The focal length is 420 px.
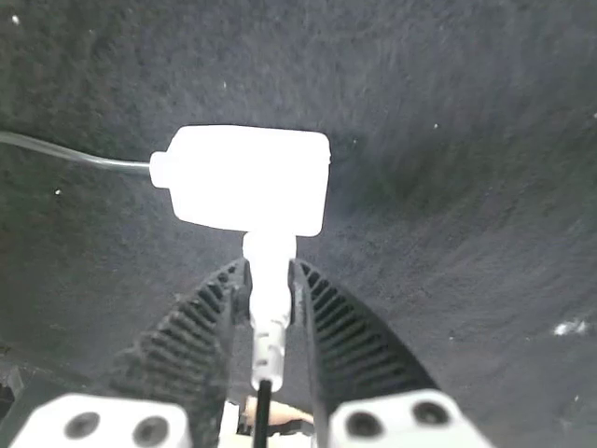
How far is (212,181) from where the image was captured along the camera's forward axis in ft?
0.432

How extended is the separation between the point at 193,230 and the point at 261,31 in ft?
0.263

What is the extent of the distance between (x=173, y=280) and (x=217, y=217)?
6.0cm

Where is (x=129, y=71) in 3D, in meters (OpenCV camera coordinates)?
(-0.049, -0.044, 0.127)

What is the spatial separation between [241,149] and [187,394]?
0.237 feet

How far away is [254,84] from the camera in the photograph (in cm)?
12.6

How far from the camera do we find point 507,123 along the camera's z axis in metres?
0.127

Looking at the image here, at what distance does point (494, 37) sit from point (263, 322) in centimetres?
9.9

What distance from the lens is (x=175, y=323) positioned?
100mm

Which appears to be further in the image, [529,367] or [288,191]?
[529,367]

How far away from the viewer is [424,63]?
118 mm

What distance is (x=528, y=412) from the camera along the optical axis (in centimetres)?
22.5

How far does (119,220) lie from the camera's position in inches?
6.50

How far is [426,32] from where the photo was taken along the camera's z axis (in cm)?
11.2

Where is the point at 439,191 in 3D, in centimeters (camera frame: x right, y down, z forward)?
(5.0, -0.9, 14.4)

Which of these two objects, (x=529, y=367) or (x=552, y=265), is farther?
(x=529, y=367)

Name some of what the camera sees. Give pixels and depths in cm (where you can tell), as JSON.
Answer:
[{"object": "white two-prong plug", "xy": [270, 249], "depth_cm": 13.2}, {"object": "grey lead", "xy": [75, 154], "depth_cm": 14.7}, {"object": "dark cord", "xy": [261, 411]}, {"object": "black bench", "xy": [466, 140], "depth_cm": 13.1}, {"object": "white outlet block", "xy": [247, 177], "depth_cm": 13.0}]
